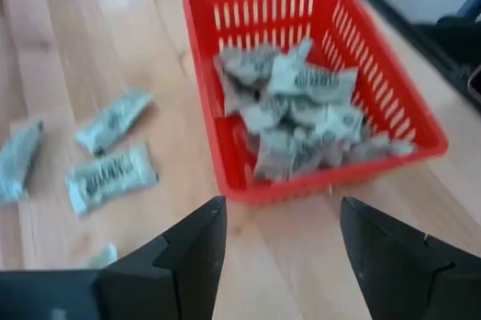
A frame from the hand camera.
If only the packet near [13, 164] can be moved, which way, right or left, should it go in the camera image to line up with the gripper?
Answer:
Right.
To tap the packet near [13, 164] on the edge farthest from the gripper, which edge should the gripper aim for, left or right as seen by the camera?
Answer:
Left.
